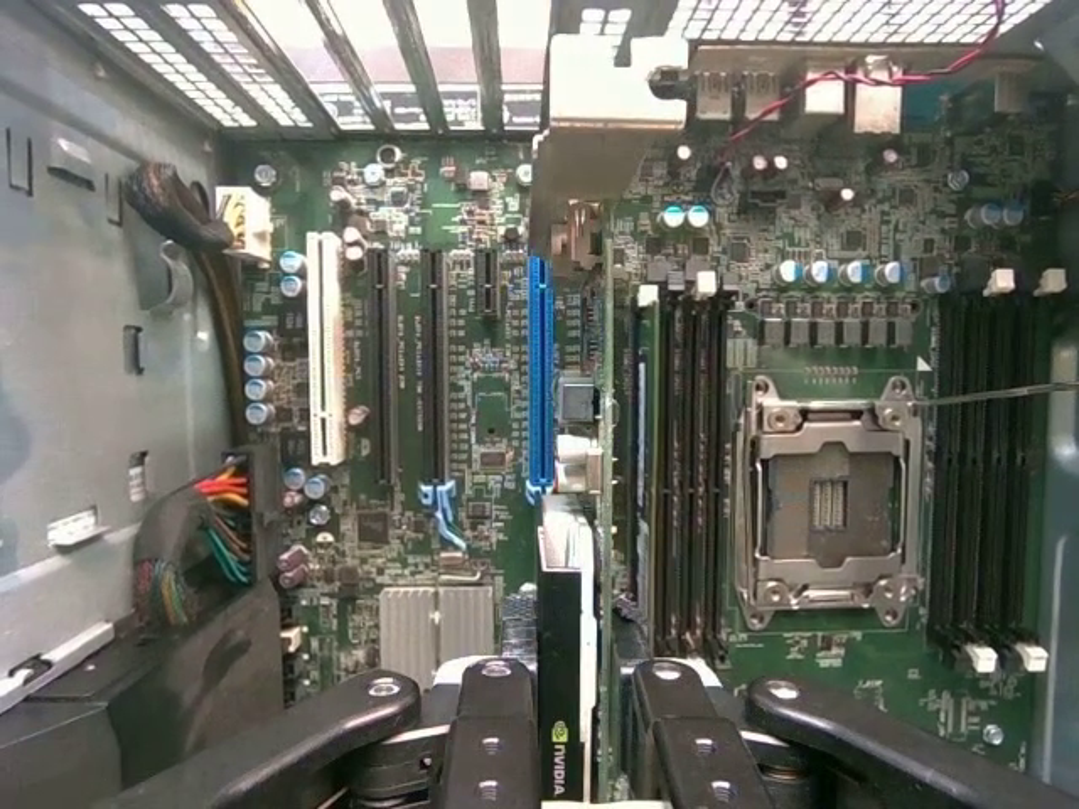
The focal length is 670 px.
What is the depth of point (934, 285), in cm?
25.6
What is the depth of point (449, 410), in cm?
26.1
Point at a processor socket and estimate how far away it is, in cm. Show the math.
Position in the image: (830, 471)
Edges: (827, 400), (827, 607)
Size in the image = 607 − 400 = 207 px
Real size ≈ 8.4 cm
Distance from the camera = focal length × real size ÷ size in the image = 670 × 8.4 ÷ 207 = 27.2 cm
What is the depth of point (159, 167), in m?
0.20
